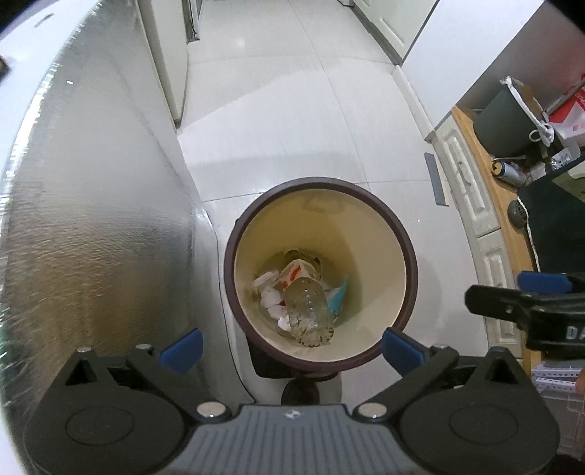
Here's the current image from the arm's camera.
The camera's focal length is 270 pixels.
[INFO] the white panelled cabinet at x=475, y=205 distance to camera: 87.0 centimetres
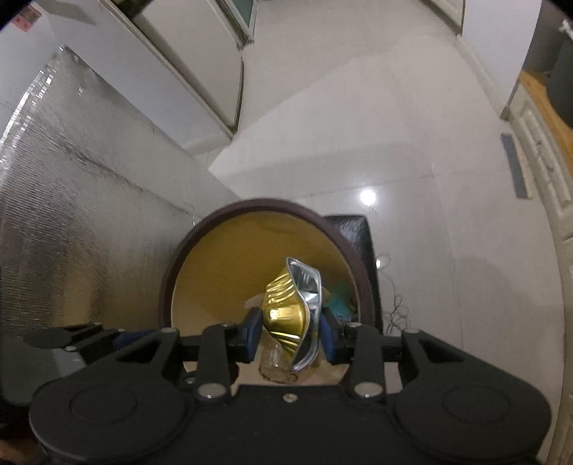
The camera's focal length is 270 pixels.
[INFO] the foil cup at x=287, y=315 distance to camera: 13.5 centimetres
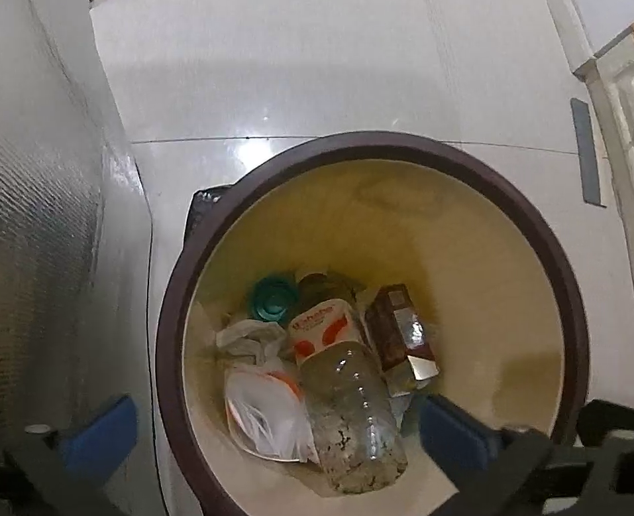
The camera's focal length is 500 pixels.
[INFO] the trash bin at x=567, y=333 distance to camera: 28.0 centimetres
